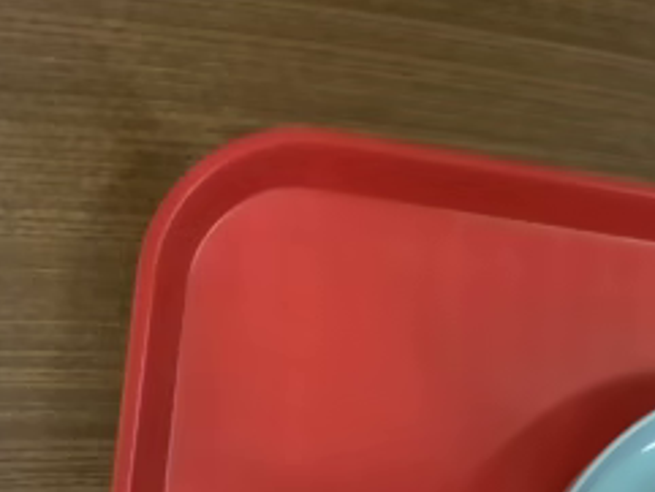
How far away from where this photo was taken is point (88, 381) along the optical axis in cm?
24.7

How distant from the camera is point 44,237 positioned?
0.826 ft

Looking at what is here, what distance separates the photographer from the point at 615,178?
302 millimetres

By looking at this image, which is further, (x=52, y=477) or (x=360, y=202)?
(x=360, y=202)

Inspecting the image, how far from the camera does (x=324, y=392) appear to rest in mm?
261

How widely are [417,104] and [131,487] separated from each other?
14.8cm

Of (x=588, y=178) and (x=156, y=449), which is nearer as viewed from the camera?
(x=156, y=449)

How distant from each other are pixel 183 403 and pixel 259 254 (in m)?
0.049

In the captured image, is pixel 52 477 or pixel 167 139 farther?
pixel 167 139

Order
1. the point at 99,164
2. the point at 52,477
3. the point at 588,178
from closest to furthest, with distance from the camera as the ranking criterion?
the point at 52,477 → the point at 99,164 → the point at 588,178

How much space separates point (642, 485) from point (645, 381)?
34 millimetres

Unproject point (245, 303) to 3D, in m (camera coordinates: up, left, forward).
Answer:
(-0.017, 0.024, 0.260)

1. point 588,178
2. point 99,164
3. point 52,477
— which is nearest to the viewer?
point 52,477

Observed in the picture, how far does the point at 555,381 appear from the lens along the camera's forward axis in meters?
0.280

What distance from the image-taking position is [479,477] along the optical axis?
268 millimetres

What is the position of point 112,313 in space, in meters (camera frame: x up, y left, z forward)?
(-0.020, 0.062, 0.252)

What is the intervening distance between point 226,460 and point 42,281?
0.073 m

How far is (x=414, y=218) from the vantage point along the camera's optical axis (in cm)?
27.8

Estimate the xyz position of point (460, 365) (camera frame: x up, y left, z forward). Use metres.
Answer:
(-0.037, -0.041, 0.273)

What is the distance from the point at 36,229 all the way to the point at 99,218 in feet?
0.058

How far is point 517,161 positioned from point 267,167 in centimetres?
8.6

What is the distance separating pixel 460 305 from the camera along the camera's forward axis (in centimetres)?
27.7

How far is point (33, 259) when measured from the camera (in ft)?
0.819
